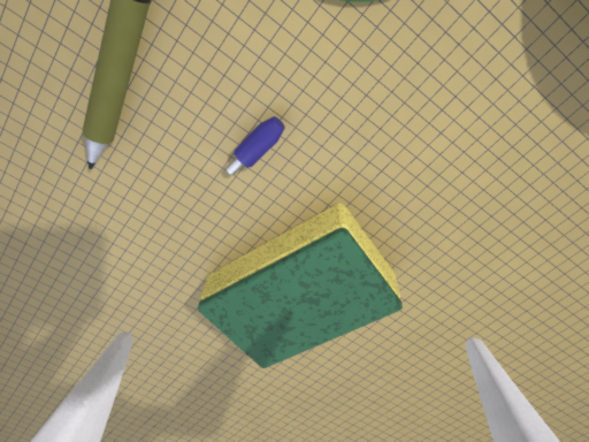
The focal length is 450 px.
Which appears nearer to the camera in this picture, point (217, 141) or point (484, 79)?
point (484, 79)

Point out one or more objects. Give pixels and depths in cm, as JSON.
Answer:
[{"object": "sponge", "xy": [301, 289], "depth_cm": 23.9}, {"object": "plug", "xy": [257, 144], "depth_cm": 21.2}, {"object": "marker", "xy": [113, 74], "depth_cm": 19.3}]

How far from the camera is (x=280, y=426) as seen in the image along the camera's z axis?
1.196 feet

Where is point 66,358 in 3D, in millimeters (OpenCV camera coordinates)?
(-166, 100, 325)

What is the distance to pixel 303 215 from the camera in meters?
0.25

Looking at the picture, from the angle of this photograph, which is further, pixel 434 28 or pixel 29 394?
pixel 29 394

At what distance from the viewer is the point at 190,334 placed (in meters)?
0.31

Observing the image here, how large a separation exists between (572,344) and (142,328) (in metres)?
0.29

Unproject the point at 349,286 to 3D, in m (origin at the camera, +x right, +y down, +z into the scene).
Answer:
(0.029, 0.034, 0.237)

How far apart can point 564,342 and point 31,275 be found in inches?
13.69

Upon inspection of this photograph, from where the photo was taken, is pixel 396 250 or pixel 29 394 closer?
pixel 396 250

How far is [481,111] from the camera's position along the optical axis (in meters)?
0.21

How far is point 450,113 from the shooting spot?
0.698 ft

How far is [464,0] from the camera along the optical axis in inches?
7.31

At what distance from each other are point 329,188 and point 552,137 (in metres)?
0.11

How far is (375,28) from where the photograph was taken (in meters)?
0.19

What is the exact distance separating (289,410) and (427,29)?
28.7 cm

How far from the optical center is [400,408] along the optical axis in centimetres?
34.5
